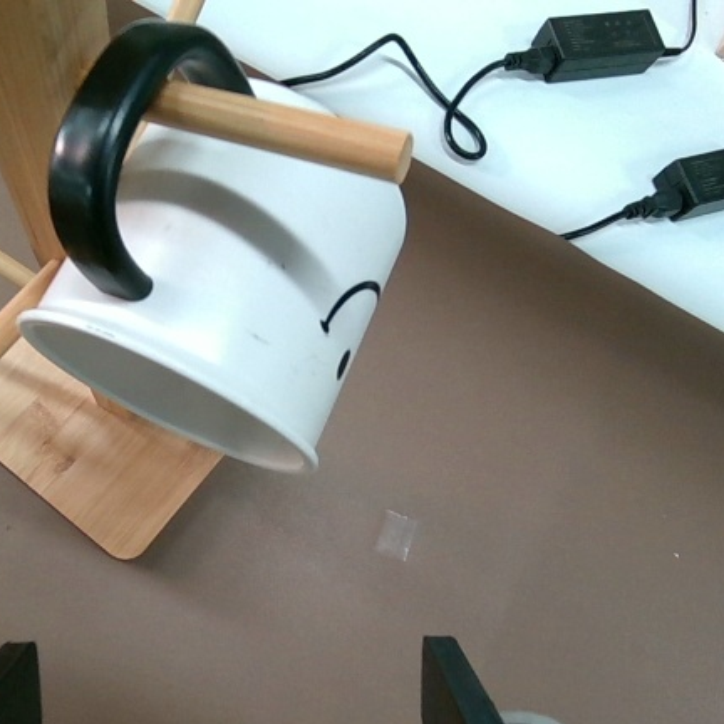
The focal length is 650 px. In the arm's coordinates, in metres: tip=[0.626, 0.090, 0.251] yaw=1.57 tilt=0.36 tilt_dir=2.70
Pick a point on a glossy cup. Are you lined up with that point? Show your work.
Glossy cup: at (237, 302)
Going straight down, the gripper lands at: (198, 602)
Error right in the picture ≈ -0.001 m
Error up in the picture ≈ 0.084 m
Picture right, in the arm's axes = (cos(yaw), sin(yaw)) = (cos(1.57), sin(1.57)) = (0.001, 1.000)
Picture up, in the arm's axes = (-sin(yaw), cos(yaw)) = (-1.000, 0.001)
Move = error right × picture right + error up × picture up = -0.001 × (0.001, 1.000) + 0.084 × (-1.000, 0.001) = (-0.084, -0.001) m
New position = tip + move = (0.626, 0.090) + (-0.084, -0.001) = (0.542, 0.089) m
Distance to move = √((-0.084)² + (-0.001)²) = 0.084 m
Lined up (within 0.02 m)? 0.084 ≥ 0.02, so no
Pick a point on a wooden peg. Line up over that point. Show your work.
Wooden peg: at (279, 131)
Going straight down, the gripper lands at: (198, 602)
Error right in the picture ≈ 0.004 m
Error up in the picture ≈ 0.106 m
Picture right, in the arm's axes = (cos(yaw), sin(yaw)) = (cos(1.57), sin(1.57)) = (0.001, 1.000)
Picture up, in the arm's axes = (-sin(yaw), cos(yaw)) = (-1.000, 0.001)
Move = error right × picture right + error up × picture up = 0.004 × (0.001, 1.000) + 0.106 × (-1.000, 0.001) = (-0.106, 0.004) m
New position = tip + move = (0.626, 0.090) + (-0.106, 0.004) = (0.520, 0.094) m
Distance to move = √((-0.106)² + 0.004²) = 0.106 m
Lined up to begin with (within 0.02 m)? 0.106 ≥ 0.02, so no
